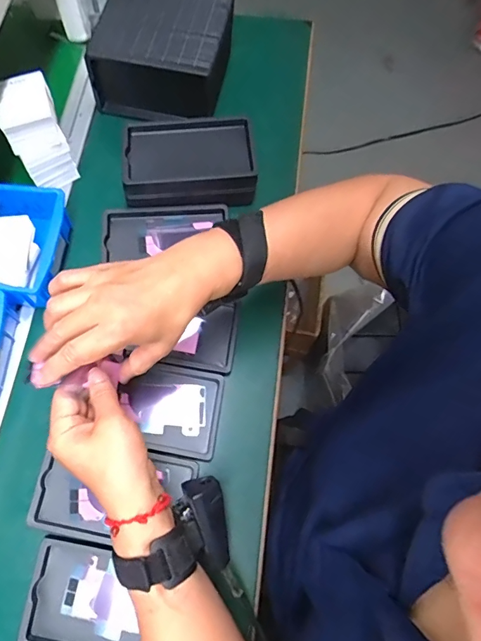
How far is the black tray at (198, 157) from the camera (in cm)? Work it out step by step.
Edge pixels: (123, 164), (255, 162)
True span ≈ 16.6 cm
Span in pixels = √((255 - 123)² + (164 - 162)²) = 132 px
Focal length ≈ 430 px
Depth = focal length · true span / span in pixels = 430 · 16.6 / 132 = 54.1 cm
